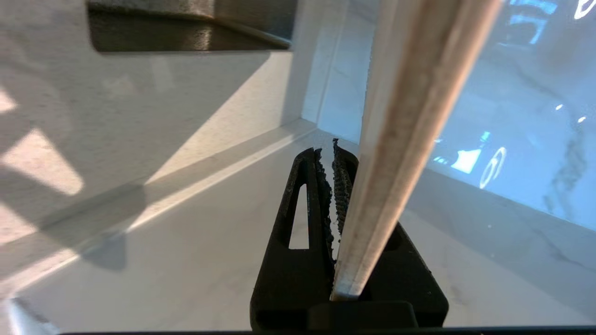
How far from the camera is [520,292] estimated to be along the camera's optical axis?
39.1cm

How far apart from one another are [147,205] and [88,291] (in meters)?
0.11

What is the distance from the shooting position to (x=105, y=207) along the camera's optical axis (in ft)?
1.11

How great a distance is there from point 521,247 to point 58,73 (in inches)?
25.36

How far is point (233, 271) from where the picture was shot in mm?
325

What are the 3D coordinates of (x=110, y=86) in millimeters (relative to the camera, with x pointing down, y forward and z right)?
(-83, 300, -190)

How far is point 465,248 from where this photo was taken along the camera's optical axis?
17.59 inches

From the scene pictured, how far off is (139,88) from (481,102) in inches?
23.40

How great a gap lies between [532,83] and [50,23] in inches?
27.67

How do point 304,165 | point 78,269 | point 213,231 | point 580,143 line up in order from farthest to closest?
point 580,143, point 213,231, point 78,269, point 304,165

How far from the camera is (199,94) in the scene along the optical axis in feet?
1.35

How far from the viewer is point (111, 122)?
316 millimetres

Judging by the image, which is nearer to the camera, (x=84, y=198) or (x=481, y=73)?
(x=84, y=198)

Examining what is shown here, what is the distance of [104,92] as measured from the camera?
29.7 centimetres

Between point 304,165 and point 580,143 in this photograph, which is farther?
point 580,143

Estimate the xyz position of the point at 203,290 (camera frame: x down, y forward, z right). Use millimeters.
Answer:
(119, 297, -95)

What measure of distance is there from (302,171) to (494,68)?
61.3cm

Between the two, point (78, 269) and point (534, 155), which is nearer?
point (78, 269)

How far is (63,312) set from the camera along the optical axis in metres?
0.25

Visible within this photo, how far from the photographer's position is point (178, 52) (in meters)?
0.35

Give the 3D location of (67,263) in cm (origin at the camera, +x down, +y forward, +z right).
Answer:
(8.8, 28.2, -21.8)

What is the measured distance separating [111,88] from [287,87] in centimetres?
37.3

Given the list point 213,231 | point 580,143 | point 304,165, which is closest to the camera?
point 304,165
